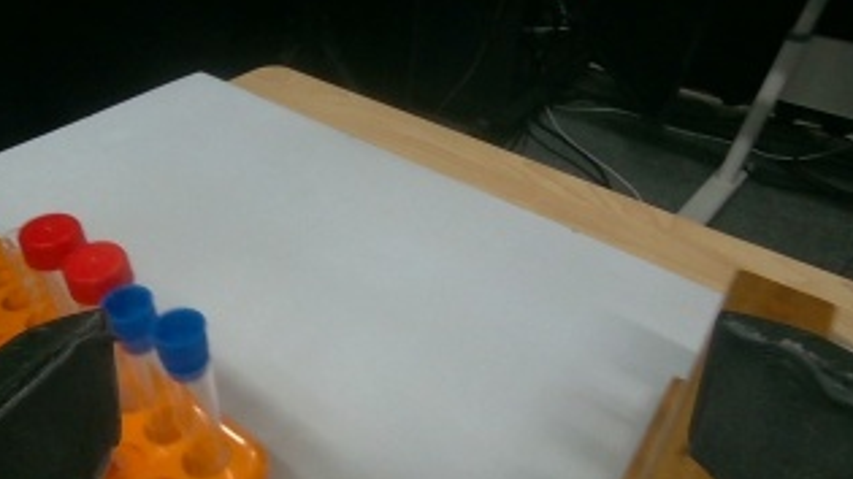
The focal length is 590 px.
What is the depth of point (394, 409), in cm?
29.2
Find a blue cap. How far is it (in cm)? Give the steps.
Location: (131, 309)
Edges: (129, 285), (129, 350)
Apparent size = 350 − 285 = 65 px
Real size ≈ 2.1 cm
Depth = focal length × real size ÷ apparent size = 590 × 2.1 ÷ 65 = 19.1 cm
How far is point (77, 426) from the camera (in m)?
0.074
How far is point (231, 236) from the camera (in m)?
0.394
